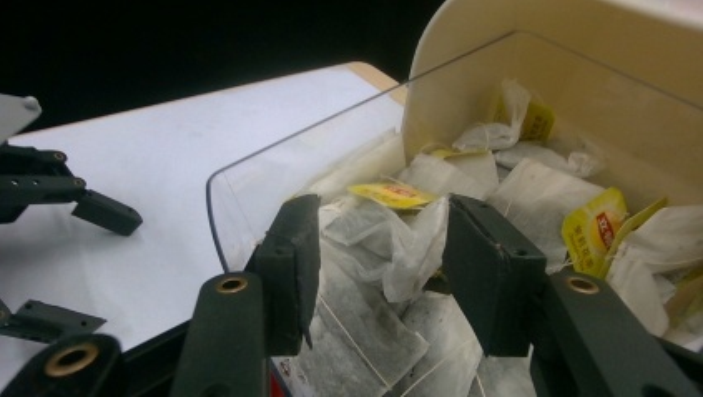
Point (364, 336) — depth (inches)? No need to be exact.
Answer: Its depth is about 5 inches.
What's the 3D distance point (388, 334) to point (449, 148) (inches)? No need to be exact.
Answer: The distance is about 4 inches.
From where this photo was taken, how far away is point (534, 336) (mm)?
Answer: I'd estimate 69 millimetres.
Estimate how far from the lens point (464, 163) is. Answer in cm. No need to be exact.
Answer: Close to 16 centimetres.
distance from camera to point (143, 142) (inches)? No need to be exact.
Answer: That's 14 inches.
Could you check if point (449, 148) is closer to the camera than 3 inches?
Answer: Nope
